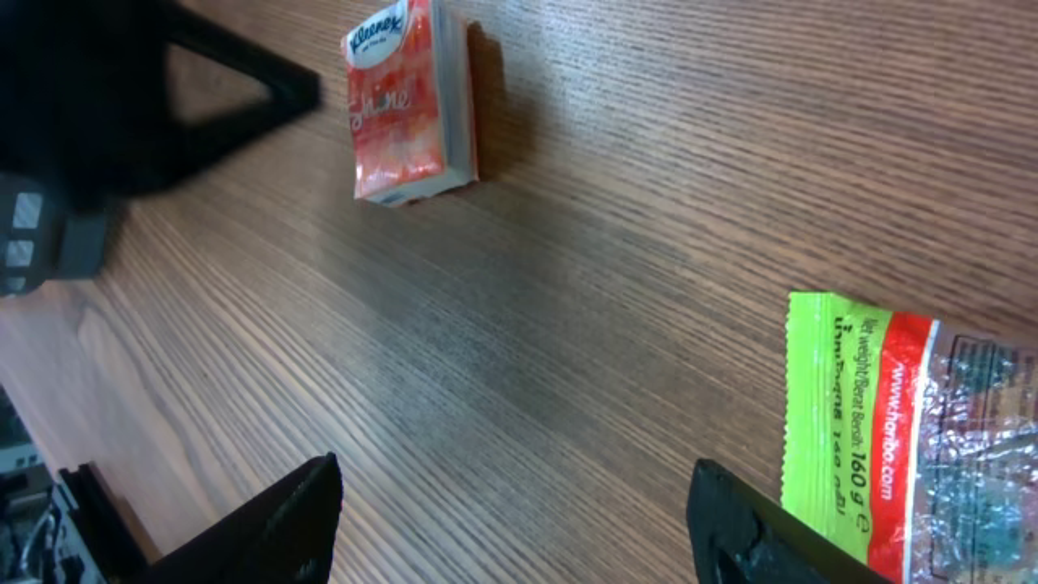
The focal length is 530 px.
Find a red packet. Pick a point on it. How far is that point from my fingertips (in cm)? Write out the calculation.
Where the fingertips would meet: at (512, 483), depth: about 9.5 cm
Red packet: at (406, 49), depth: about 19.9 cm
Ahead = object depth - fingertip depth = 19.9 - 9.5 = 10.4 cm
Right of the fingertips: about -4.1 cm
Down from the fingertips: about -12.6 cm
Total distance = sqrt(ahead^2 + right^2 + down^2) = sqrt(10.4^2 + (-4.1)^2 + (-12.6)^2) = 16.8 cm
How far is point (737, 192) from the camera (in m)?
0.164
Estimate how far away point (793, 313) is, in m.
0.154
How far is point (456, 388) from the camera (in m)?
0.223
